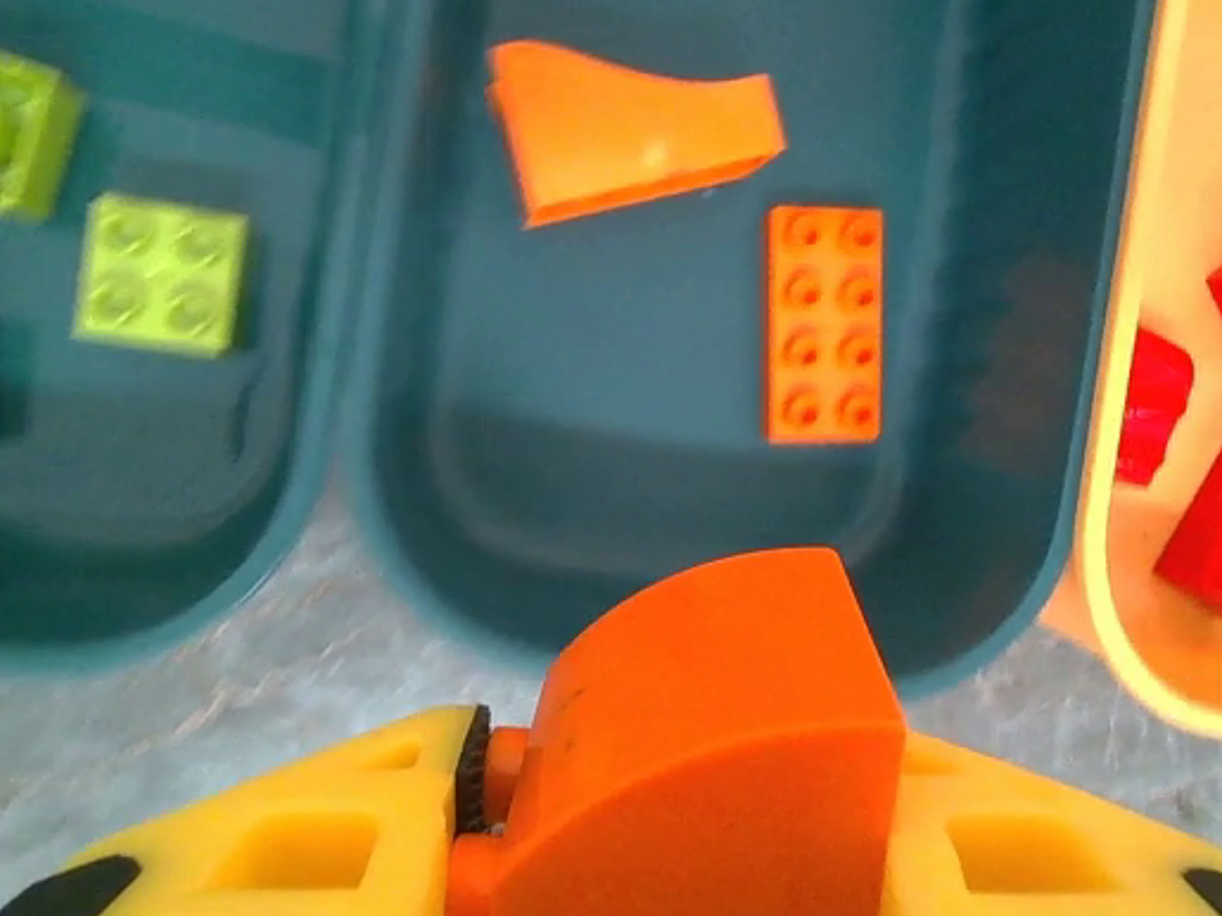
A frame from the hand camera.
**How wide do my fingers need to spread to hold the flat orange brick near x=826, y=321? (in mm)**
33

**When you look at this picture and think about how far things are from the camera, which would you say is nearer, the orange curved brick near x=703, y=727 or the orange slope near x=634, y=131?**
orange curved brick

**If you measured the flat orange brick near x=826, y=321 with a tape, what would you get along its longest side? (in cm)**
6.5

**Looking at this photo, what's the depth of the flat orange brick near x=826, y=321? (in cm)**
25.7

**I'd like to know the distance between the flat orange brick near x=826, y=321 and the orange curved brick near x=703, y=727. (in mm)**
202

